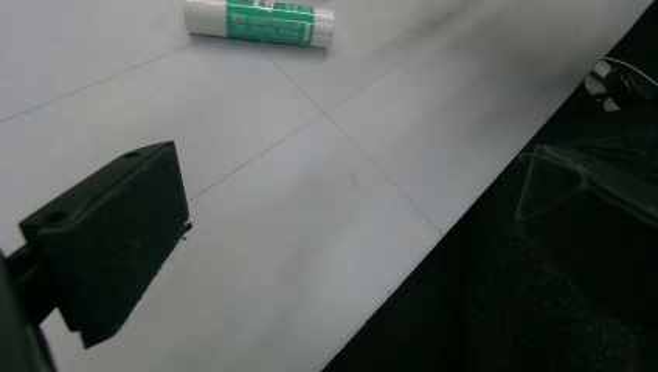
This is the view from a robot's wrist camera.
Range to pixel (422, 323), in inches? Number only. 8.6
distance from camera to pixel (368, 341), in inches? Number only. 7.7
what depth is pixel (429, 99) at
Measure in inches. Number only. 9.7
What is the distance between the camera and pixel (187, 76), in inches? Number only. 8.3
